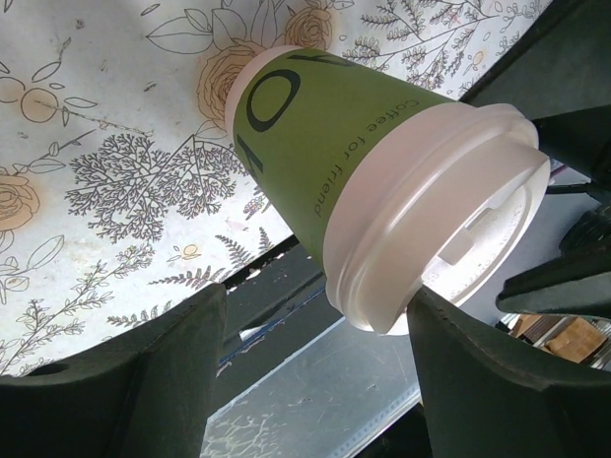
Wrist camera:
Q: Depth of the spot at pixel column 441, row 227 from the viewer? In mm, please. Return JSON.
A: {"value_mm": 107}
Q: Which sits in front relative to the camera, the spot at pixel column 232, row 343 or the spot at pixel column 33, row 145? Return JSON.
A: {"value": "spot at pixel column 33, row 145"}
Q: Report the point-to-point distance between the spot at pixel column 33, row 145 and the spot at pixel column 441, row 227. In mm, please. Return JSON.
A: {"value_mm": 149}
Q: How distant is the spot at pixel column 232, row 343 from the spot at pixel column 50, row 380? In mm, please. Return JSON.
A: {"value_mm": 251}
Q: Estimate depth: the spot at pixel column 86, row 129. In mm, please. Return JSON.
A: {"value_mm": 168}
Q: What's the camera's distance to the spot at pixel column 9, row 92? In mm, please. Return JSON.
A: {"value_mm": 147}
